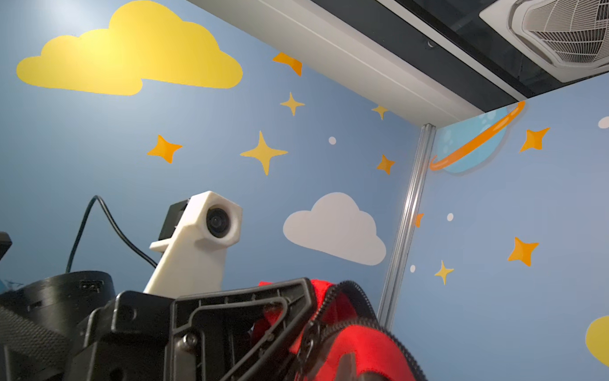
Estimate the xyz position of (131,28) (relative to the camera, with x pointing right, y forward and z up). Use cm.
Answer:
(-35.2, 70.0, 31.9)

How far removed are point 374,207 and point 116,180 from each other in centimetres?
61.1

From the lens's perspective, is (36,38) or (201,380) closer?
(201,380)

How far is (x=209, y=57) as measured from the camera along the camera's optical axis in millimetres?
741

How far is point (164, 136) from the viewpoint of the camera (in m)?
0.709

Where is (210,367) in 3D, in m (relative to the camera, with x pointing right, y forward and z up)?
(-0.042, 0.149, -0.078)

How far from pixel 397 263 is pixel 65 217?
30.10 inches

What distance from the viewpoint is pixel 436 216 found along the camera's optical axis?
0.765 metres

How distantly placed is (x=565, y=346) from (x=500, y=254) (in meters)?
0.182

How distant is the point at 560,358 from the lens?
1.322 ft

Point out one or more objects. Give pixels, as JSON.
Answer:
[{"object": "red fabric", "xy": [388, 356]}]

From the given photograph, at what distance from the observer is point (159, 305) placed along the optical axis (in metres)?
0.168

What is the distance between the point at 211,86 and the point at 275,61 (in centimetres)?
16.9

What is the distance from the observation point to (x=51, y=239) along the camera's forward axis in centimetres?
65.1

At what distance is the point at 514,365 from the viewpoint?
468 millimetres

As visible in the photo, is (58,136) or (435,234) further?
(435,234)

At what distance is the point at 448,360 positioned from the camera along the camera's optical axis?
0.599 meters
